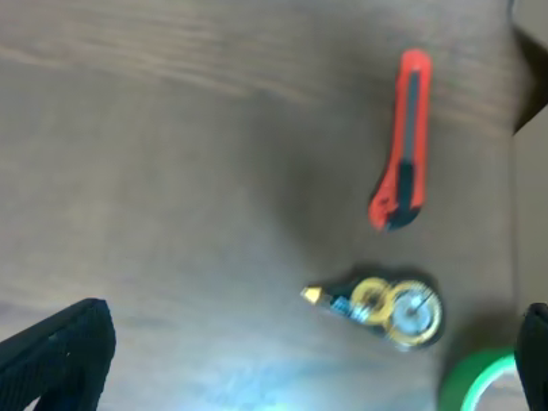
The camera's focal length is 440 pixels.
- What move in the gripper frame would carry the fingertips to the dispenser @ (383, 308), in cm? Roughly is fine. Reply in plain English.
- In the end effector's own frame, reaching the dispenser @ (383, 308) takes a move of 5 cm to the right, 15 cm down and 17 cm forward.
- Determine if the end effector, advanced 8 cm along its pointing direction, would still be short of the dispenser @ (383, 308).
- yes
